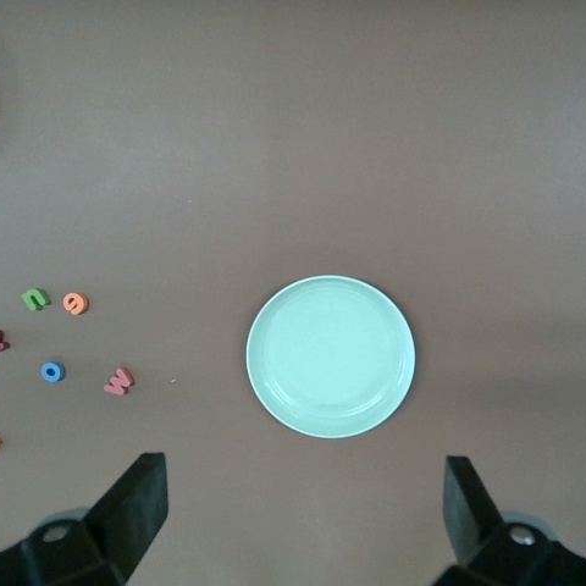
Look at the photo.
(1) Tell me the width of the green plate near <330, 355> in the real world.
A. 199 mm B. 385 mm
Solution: A. 199 mm
